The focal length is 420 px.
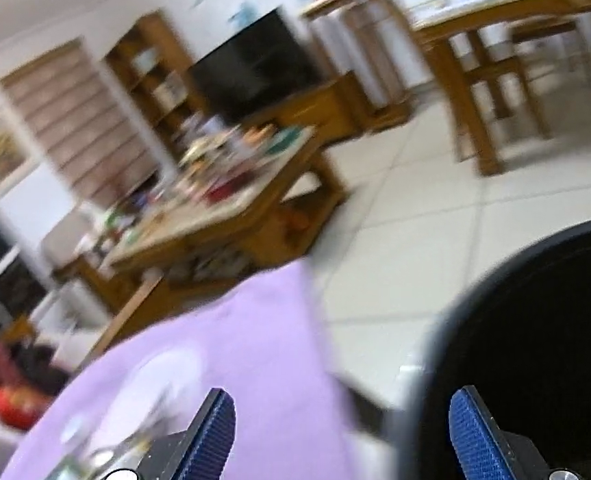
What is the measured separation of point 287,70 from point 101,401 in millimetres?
3444

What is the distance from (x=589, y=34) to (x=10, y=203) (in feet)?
16.483

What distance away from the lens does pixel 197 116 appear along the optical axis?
164.76 inches

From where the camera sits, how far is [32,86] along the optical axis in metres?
3.552

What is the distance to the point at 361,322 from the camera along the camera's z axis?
152.4 centimetres

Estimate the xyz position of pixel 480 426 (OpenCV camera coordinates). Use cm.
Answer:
(4.5, 4.5, 9.0)

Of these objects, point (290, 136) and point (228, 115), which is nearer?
point (290, 136)

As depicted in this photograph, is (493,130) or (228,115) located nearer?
(493,130)

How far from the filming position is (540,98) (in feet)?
7.620

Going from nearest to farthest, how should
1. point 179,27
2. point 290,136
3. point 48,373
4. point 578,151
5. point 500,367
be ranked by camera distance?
point 500,367
point 48,373
point 578,151
point 290,136
point 179,27

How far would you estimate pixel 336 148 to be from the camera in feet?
11.406

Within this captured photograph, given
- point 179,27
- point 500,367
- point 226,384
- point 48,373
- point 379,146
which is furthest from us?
point 179,27

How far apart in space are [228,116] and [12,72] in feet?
7.827

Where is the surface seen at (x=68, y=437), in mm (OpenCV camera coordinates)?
(-264, 211, 393)

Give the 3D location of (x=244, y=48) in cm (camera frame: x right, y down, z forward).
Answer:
(-47.4, -170.3, 349.6)

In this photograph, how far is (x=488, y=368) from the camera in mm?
240

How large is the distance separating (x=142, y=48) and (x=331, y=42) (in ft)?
6.867

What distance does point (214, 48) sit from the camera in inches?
158.00

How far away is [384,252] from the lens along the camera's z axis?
182.1 centimetres

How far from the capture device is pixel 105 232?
10.902 ft

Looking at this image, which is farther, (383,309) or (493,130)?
(493,130)

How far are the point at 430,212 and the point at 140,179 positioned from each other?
342.2 cm

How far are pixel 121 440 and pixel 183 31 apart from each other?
450.5cm
